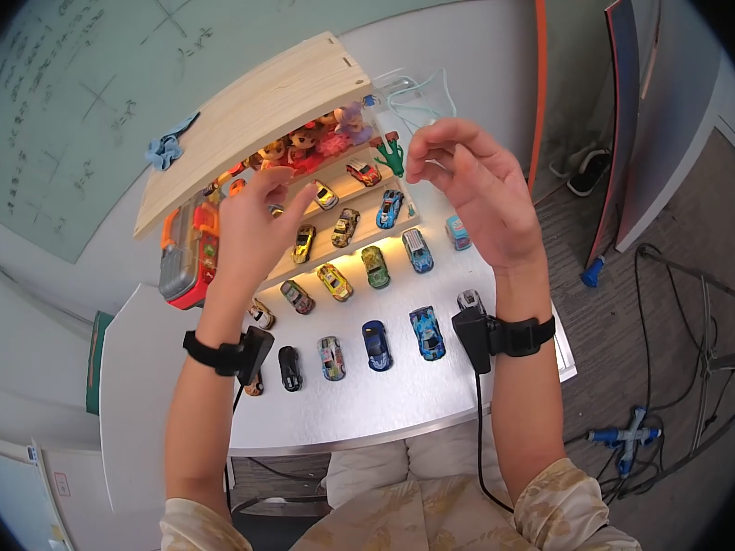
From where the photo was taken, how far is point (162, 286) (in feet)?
1.267

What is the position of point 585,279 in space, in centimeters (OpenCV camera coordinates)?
(88.9, 1.6, 89.4)

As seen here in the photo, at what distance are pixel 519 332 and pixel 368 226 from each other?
0.279m

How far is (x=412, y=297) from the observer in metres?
0.391

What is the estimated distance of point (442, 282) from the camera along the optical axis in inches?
15.24

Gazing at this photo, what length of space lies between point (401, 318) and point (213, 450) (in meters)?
0.299

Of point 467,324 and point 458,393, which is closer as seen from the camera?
point 467,324

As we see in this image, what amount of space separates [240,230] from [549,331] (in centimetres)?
31.8

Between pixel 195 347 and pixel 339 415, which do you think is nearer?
pixel 195 347

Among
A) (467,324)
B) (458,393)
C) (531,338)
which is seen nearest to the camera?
(531,338)

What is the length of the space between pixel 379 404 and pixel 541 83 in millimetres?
847

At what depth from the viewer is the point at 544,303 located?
0.228m

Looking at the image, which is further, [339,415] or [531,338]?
[339,415]

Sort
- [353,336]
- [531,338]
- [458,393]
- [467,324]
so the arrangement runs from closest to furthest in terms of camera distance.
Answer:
[531,338] < [467,324] < [458,393] < [353,336]

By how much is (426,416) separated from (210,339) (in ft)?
0.907

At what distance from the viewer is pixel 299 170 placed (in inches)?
16.19

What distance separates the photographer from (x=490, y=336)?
0.869 ft

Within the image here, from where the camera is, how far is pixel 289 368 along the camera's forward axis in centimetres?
39.4

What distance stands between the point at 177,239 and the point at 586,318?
1.327m

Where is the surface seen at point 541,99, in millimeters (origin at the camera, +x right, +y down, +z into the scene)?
(501, -498, 572)

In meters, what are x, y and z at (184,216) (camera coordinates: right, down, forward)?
(-0.347, -0.112, 0.446)

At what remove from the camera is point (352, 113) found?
33.9 centimetres

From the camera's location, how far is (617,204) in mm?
906
